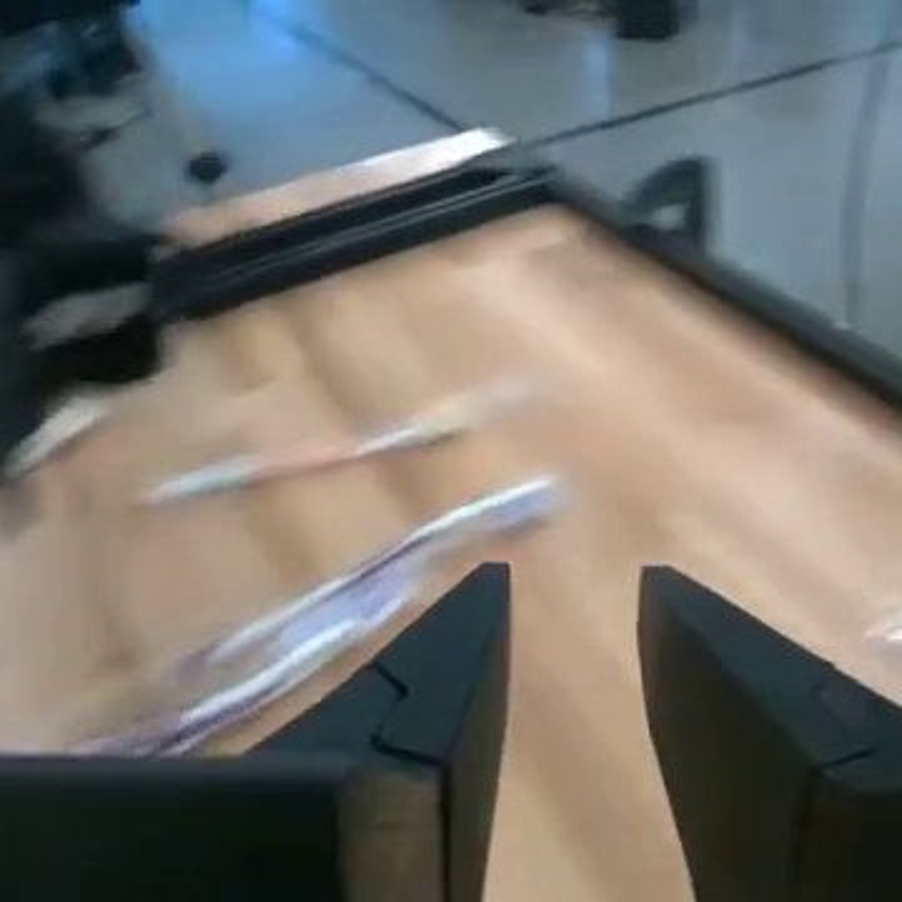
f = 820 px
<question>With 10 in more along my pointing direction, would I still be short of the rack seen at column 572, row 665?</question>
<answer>no</answer>
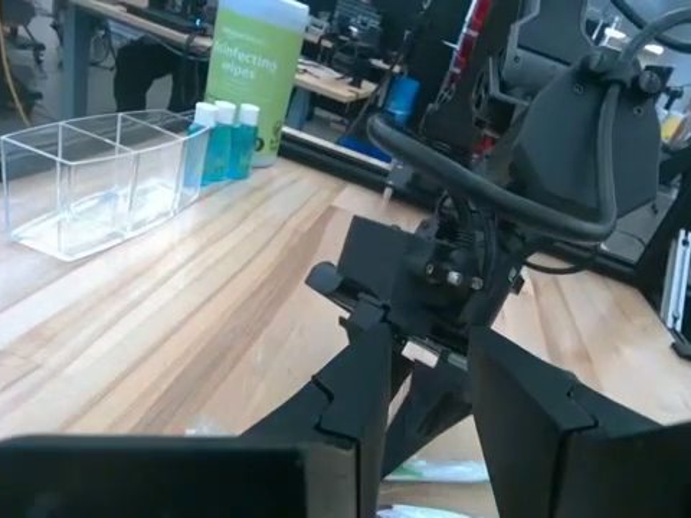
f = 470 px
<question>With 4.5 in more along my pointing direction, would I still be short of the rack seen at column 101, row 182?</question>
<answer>yes</answer>
